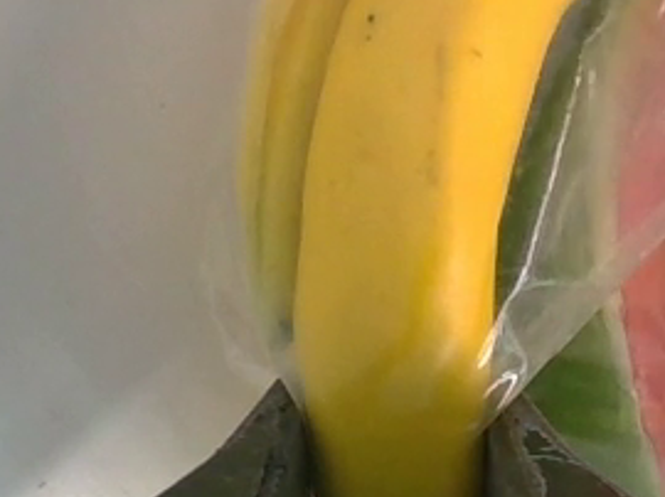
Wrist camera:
Input: Between the point at (6, 485) and the yellow banana at (429, 185), what's closest to the camera?
Output: The yellow banana at (429, 185) is nearer the lens.
Input: how far away is the point at (318, 114) from the yellow banana at (429, 185)
(Unit: centimeters)
Output: Around 1.8 centimetres, point to point.
Input: What's the length of the vector from the point at (6, 485) to the point at (466, 276) in centimeters?
Output: 8.2 centimetres or so.
